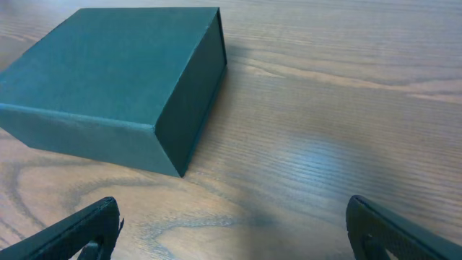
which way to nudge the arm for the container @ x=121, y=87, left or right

Left.

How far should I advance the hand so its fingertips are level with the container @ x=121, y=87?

Roughly 12.7 cm.

